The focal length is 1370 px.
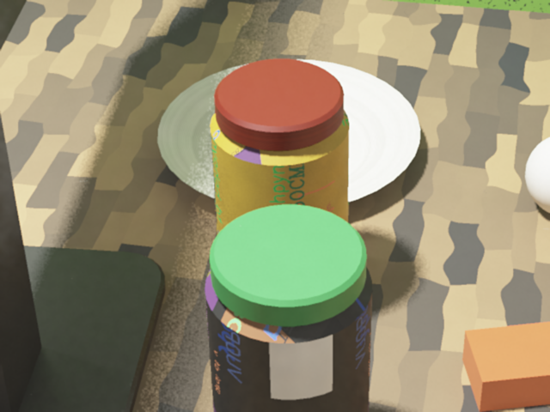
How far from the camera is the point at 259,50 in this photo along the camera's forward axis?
96.2cm

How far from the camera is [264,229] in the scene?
1.964 feet

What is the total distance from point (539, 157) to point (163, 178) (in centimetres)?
22.9

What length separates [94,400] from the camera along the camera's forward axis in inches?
26.99

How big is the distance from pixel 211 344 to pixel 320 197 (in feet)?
0.396

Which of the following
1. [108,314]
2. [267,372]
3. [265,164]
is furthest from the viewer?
[108,314]

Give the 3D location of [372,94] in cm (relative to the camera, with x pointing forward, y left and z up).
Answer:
(89.0, -6.3, 7.2)

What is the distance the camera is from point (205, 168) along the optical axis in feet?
2.743

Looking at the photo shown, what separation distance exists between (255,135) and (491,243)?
0.627 ft

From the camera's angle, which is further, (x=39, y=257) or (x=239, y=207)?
(x=39, y=257)

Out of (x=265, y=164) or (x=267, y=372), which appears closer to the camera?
(x=267, y=372)

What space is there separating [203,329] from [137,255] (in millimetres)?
65

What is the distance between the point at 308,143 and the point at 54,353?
17.4 cm

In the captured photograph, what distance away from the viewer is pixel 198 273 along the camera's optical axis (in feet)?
2.544

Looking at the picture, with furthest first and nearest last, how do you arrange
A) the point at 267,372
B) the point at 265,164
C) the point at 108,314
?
the point at 108,314 → the point at 265,164 → the point at 267,372

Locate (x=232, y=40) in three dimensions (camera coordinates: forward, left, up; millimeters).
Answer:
(973, 30, 118)

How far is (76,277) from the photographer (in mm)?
760

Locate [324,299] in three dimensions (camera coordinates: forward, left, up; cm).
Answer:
(56.5, -2.0, -3.9)

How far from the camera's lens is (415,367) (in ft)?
2.338

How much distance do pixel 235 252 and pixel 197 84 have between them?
328mm

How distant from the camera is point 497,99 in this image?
0.907 metres

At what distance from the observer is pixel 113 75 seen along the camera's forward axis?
37.03 inches
